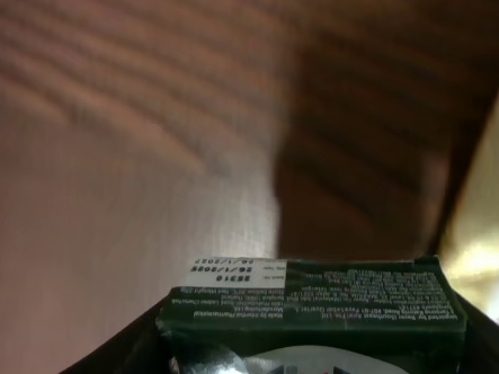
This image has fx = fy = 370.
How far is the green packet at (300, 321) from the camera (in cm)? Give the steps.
True size: about 6.2 cm
Opposite edges: (156, 321), (465, 321)
Size in pixels = 465 - 156 = 309 px
Distance from the camera = focal length * true size / size in pixels = 370 * 6.2 / 309 = 7.4 cm
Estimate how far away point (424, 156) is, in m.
0.136
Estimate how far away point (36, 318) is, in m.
0.166
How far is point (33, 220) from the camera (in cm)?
15.7
